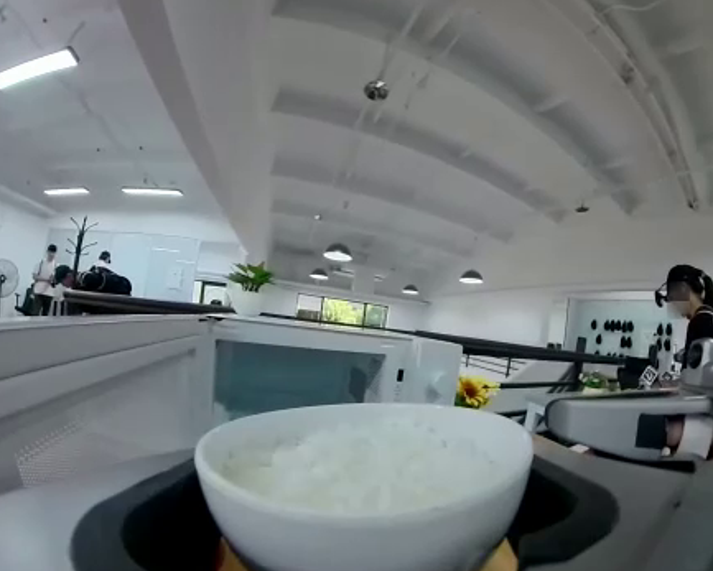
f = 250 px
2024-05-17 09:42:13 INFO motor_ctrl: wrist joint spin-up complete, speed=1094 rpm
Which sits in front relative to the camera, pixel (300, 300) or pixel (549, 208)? pixel (549, 208)
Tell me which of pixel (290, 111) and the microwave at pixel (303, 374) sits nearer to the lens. microwave at pixel (303, 374)
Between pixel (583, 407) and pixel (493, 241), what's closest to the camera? pixel (583, 407)
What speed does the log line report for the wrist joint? The log line reports a speed of 1094 rpm.
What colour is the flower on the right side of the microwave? Yellow with a dark centre
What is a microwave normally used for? It is normally used for heating or cooking food.
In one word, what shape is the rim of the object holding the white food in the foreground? Round
